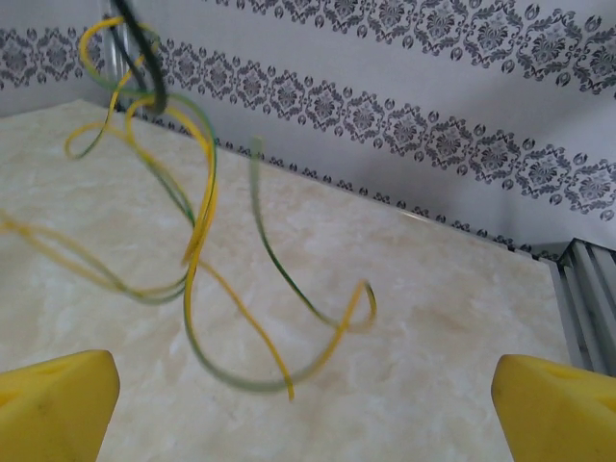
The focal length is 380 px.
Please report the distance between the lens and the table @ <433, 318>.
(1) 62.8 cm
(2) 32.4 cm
2

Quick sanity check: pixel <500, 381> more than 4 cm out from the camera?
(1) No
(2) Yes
2

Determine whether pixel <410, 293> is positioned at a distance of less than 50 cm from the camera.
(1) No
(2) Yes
2

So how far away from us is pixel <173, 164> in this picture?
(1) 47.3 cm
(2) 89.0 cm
1

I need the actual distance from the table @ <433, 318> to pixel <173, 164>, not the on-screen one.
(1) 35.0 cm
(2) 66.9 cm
1

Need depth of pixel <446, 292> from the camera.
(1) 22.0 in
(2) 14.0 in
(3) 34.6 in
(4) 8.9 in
2

